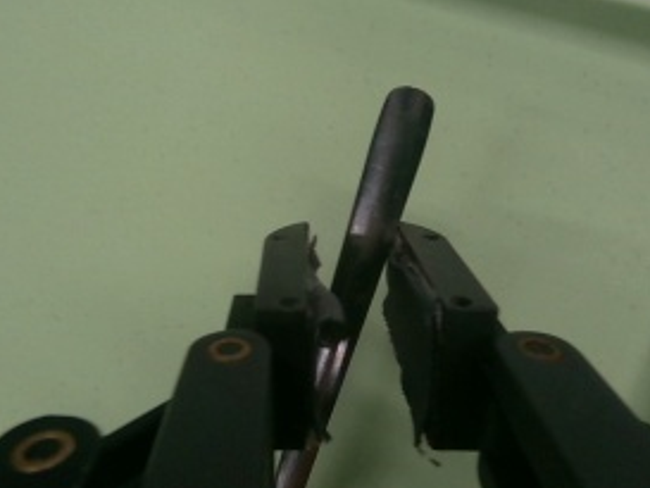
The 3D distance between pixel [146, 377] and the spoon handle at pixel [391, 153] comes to 10.2 centimeters.
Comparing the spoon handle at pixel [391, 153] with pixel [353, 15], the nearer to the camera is the spoon handle at pixel [391, 153].
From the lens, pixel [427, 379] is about 7.7 centimeters away.
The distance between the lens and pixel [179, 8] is 17.7 centimeters.
